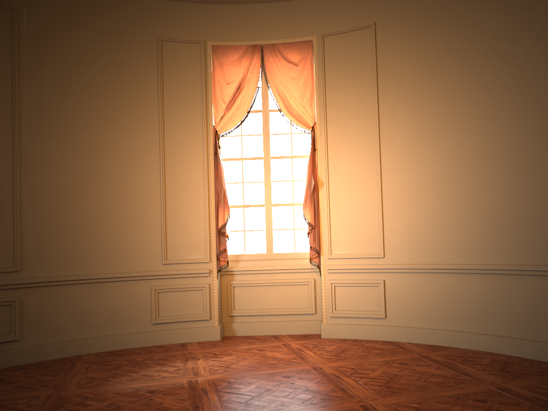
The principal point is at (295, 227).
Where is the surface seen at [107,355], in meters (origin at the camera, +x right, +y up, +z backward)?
(-2.07, -1.41, -5.23)

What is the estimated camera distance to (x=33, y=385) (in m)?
4.14

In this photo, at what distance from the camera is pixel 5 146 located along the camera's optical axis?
494 centimetres

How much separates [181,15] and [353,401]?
5.03 m

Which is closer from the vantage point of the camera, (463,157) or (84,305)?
(463,157)

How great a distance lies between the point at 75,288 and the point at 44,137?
1700 mm

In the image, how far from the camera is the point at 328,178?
5.87 meters

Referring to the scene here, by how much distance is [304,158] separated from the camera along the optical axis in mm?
6191

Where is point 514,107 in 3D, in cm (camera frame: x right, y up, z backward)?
(214, 118, -464)

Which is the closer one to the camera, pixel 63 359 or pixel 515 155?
pixel 515 155

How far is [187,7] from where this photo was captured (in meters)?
6.01

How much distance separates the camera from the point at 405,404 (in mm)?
3358

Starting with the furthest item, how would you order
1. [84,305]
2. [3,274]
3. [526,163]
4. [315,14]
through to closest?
[315,14] > [84,305] > [3,274] > [526,163]

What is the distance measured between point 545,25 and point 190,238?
4.40 meters

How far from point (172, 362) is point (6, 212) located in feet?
7.59

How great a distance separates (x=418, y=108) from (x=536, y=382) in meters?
3.10

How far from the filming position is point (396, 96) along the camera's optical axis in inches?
218

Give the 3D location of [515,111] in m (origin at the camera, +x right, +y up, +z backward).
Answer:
(2.15, 1.13, -4.63)

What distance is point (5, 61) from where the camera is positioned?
16.3ft

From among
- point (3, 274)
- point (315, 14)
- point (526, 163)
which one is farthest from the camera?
point (315, 14)

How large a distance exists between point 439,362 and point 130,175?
4.03 meters

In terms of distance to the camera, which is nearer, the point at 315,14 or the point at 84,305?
the point at 84,305

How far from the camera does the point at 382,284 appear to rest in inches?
219
